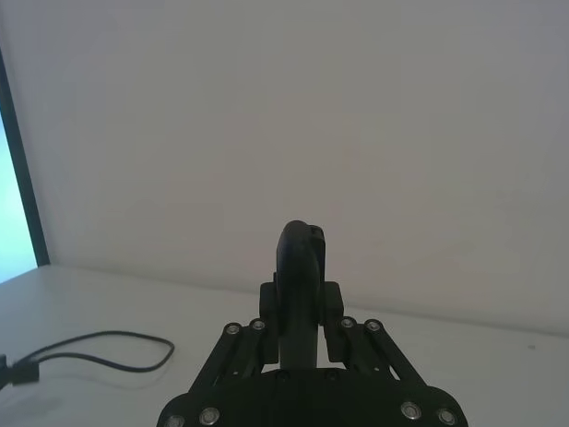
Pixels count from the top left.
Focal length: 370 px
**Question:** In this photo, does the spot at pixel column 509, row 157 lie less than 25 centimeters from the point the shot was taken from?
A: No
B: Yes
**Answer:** A

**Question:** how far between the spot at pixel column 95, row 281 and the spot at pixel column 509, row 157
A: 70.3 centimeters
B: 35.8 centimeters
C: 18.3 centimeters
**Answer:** A

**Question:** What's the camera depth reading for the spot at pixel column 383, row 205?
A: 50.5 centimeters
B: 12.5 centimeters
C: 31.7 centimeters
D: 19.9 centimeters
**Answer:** A

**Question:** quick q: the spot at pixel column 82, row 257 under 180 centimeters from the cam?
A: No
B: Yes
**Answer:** B

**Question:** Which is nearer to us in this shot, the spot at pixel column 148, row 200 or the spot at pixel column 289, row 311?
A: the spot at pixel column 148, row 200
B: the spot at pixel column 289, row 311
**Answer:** B

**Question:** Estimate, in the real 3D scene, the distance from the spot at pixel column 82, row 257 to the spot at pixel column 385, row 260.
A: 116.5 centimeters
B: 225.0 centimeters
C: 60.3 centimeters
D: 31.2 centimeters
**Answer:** C

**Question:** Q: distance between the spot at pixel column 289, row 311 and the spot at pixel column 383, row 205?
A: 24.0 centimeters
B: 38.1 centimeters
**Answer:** B

